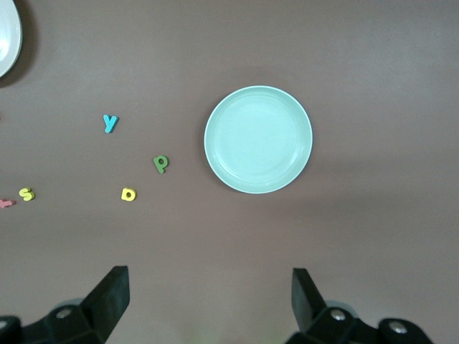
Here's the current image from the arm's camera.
**Question:** how should the end effector move to reach the green plate at (259, 139), relative to itself
Use centimeters.
**Answer:** right 6.7, up 8.1, forward 37.5

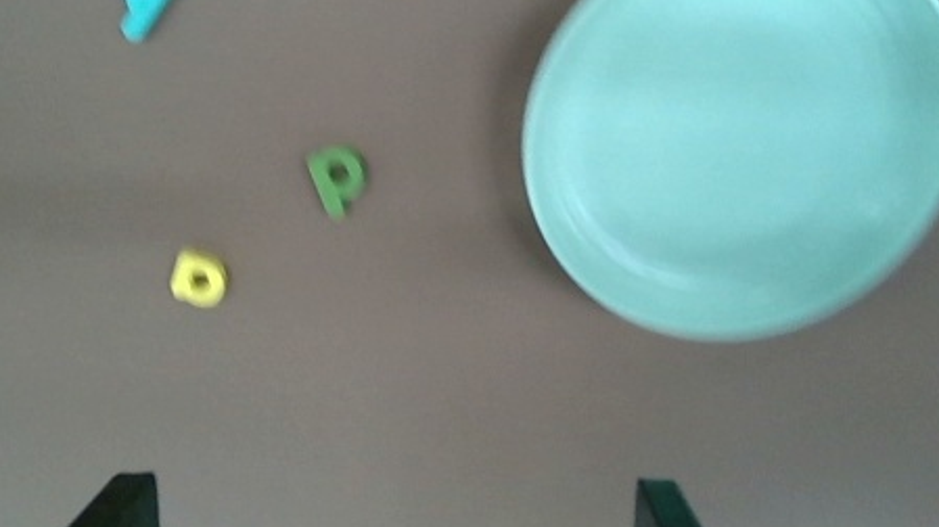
**Question:** how should the end effector move to reach the green plate at (745, 126), relative to itself
Use centimeters.
**Answer:** right 15.0, up 7.0, forward 22.7

